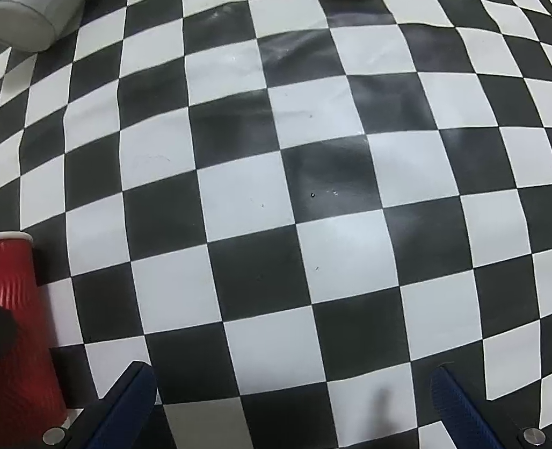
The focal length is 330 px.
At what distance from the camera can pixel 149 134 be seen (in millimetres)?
172

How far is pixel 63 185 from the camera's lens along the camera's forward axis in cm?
17.2

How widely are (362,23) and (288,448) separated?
0.250 m

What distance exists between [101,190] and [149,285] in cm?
6.2

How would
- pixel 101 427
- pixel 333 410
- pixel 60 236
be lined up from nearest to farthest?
pixel 101 427, pixel 333 410, pixel 60 236

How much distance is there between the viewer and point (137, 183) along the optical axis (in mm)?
168

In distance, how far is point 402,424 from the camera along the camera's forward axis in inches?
5.51

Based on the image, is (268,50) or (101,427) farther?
(268,50)

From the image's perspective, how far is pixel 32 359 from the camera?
13.0 cm

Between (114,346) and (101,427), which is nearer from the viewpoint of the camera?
(101,427)

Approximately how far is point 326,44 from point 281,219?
0.361 feet

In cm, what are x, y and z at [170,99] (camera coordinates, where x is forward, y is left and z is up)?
(17.5, 6.1, 7.3)

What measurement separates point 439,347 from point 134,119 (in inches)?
8.23

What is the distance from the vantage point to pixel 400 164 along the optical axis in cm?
16.1

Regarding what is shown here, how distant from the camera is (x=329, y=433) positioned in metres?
0.142

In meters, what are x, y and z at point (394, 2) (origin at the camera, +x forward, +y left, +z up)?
(0.180, -0.077, 0.156)

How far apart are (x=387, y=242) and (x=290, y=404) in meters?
0.094

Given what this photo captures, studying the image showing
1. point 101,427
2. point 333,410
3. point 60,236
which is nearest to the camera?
point 101,427

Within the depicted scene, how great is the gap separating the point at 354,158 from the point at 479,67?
11.6 cm

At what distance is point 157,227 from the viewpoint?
16.4 centimetres

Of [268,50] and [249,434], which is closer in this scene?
[249,434]

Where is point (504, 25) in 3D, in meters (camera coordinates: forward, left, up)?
(0.175, -0.169, 0.163)

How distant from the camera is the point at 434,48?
0.565 feet
